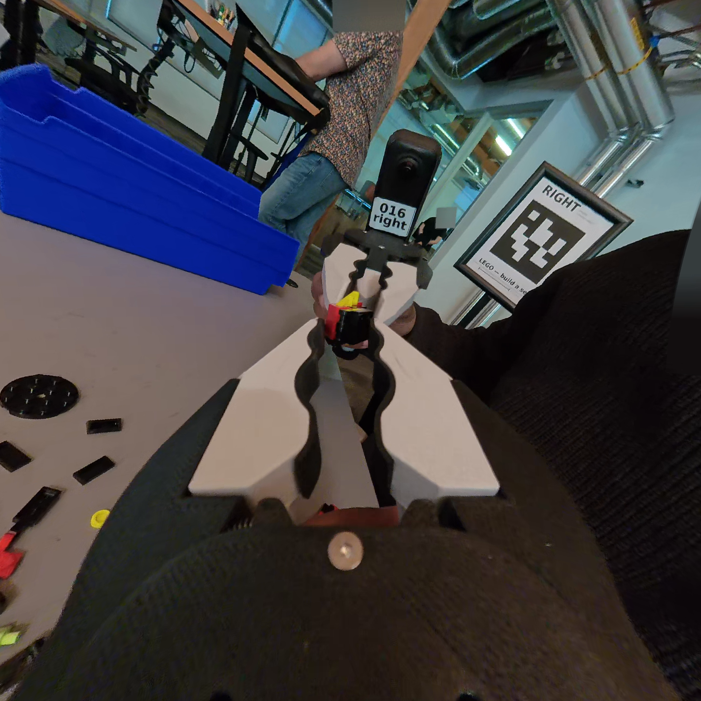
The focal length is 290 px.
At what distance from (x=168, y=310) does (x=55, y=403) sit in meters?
0.14

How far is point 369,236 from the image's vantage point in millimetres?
268

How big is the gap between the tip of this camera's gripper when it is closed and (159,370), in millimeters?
180

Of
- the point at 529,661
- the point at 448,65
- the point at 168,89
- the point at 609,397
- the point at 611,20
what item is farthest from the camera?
the point at 168,89

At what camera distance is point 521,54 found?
2.90m

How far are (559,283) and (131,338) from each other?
1.431 ft

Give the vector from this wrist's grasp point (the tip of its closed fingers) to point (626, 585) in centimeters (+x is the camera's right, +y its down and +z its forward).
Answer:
(15.7, 14.8, 1.4)

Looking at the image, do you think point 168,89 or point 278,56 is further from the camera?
point 168,89

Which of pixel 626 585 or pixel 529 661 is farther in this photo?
pixel 626 585

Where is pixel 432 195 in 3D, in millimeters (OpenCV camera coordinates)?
(1078, -2051, 3884)

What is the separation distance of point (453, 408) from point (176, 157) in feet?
1.83

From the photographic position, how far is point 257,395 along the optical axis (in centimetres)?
8.8

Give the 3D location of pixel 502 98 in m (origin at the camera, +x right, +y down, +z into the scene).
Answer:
(1.599, -2.647, 3.093)

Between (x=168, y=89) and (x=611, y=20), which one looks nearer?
(x=611, y=20)

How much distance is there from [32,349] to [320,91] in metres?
1.58

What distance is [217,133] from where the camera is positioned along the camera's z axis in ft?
4.28

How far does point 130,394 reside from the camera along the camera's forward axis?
0.21 m

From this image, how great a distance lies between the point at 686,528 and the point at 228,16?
2711 millimetres

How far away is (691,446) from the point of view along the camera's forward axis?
177 millimetres

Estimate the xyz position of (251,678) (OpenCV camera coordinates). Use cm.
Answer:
(-1.3, 4.2, 3.8)

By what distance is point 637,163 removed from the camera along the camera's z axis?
230.5cm

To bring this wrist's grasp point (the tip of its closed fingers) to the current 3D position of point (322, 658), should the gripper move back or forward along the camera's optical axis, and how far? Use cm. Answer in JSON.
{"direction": "back", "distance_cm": 11.3}

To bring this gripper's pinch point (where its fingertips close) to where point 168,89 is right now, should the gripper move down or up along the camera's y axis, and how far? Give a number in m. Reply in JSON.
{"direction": "up", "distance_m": 4.200}

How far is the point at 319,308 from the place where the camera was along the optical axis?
296 mm

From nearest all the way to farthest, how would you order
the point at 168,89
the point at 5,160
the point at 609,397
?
the point at 609,397, the point at 5,160, the point at 168,89

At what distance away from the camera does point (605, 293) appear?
0.899ft

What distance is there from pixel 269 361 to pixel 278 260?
13.48 inches
